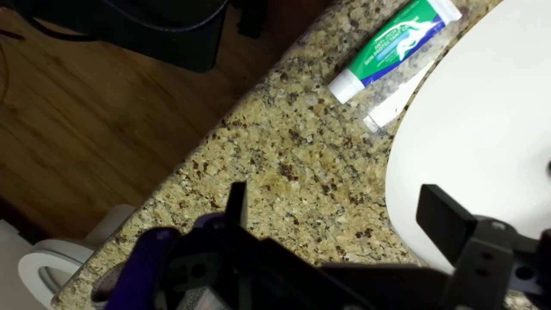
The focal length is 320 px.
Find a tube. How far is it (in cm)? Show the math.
Location: (425, 15)
Opposite edges: (379, 31), (402, 61)
Size in the image = √((402 − 379)² + (61 − 31)²) = 38 px
Physical size ≈ 3.3 cm
Distance = focal length × physical size ÷ size in the image = 320 × 3.3 ÷ 38 = 27.8 cm
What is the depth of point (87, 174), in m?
1.446
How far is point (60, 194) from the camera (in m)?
1.525
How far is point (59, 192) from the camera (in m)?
1.521
